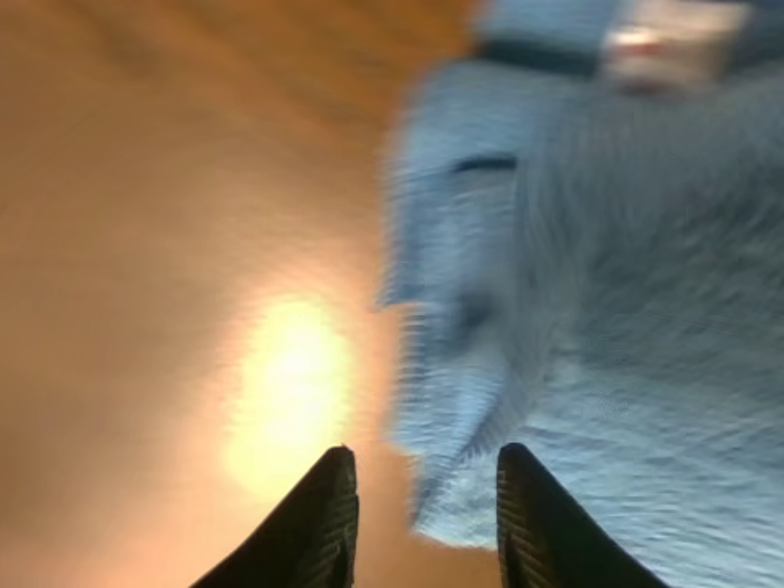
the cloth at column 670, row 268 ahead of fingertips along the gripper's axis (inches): 2.0
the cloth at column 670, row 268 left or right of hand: right
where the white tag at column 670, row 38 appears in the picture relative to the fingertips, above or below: above
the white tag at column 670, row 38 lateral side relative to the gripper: right
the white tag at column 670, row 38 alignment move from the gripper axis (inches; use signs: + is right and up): 2.2, 2.9
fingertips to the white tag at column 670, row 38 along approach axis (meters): 0.058
